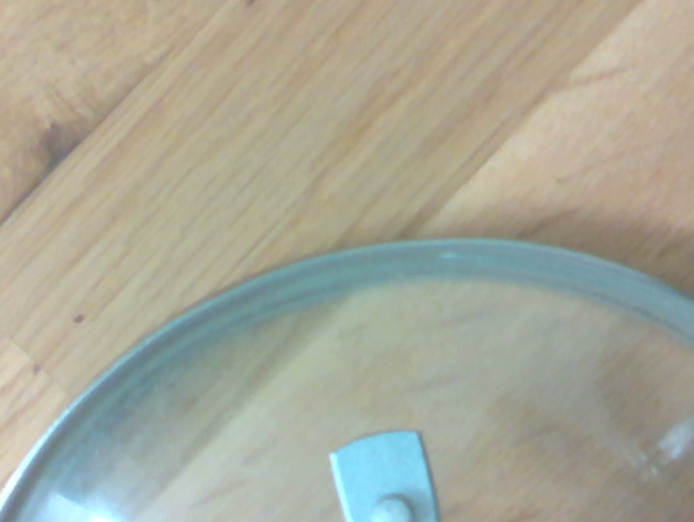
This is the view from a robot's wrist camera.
The wooden counter at pixel (96, 107) — depth (cm)? Answer in JSON.
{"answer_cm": 18.2}
The spot at pixel (252, 499) to the spot at pixel (11, 341), how far (cm)? Answer in JSON.
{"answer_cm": 4.9}
